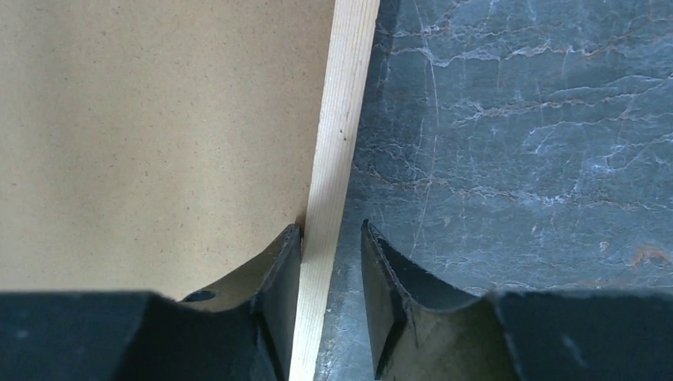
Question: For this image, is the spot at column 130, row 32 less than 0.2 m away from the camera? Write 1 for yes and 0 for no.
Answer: 1

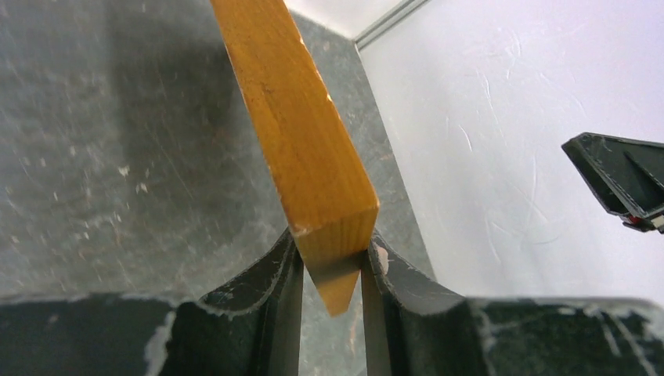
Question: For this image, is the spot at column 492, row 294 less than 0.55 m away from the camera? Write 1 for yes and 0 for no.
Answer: 0

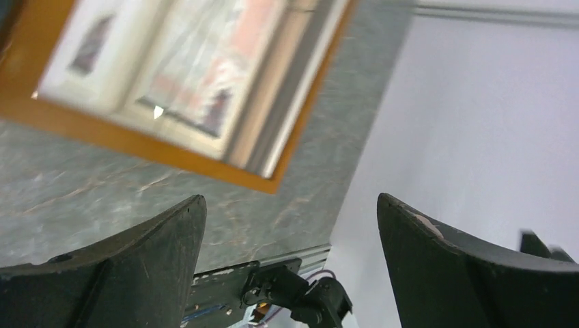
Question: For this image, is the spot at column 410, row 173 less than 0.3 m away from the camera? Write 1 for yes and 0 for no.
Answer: 0

